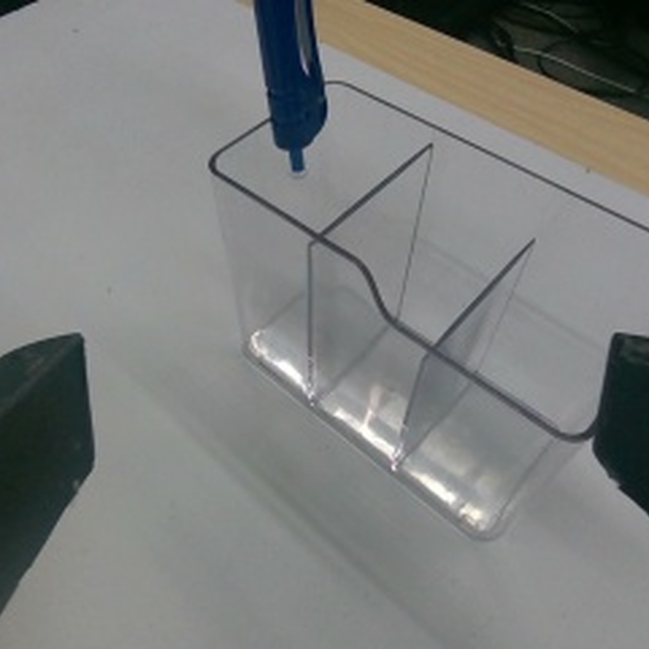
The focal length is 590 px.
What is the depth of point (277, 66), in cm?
15.1
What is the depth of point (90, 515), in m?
0.217
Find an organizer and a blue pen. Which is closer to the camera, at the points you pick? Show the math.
Organizer: at (442, 282), depth ≈ 22.6 cm
Blue pen: at (287, 39), depth ≈ 14.6 cm
Comparison: 14.6 < 22.6
Answer: blue pen
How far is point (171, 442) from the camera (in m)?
0.233
